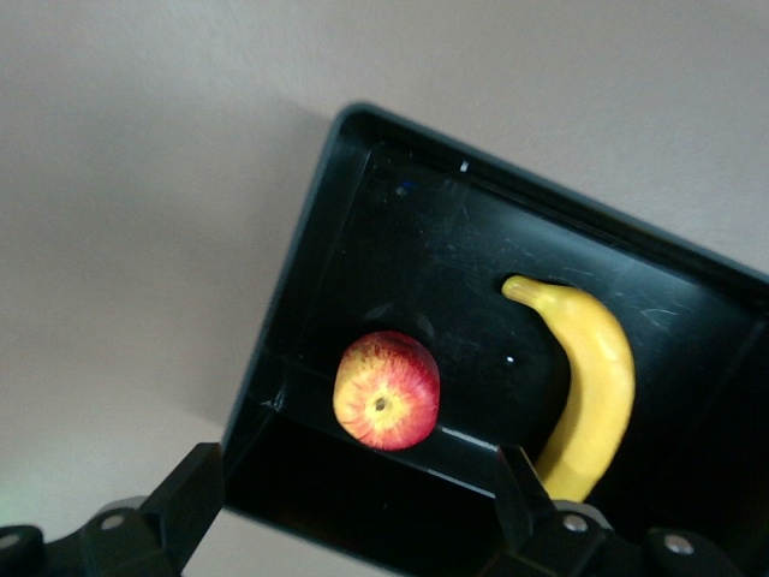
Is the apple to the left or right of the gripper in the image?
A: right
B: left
A: right
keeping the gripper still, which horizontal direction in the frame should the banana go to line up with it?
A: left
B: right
A: left
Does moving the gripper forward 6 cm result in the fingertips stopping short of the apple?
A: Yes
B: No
A: Yes
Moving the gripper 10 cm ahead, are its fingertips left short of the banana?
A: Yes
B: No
A: Yes
